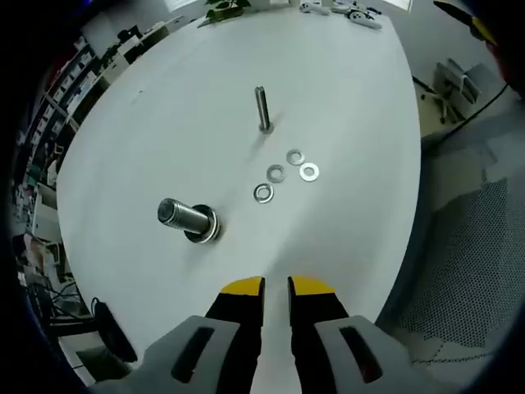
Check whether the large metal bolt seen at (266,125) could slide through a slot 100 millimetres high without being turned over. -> Yes.
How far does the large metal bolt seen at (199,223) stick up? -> 69 millimetres.
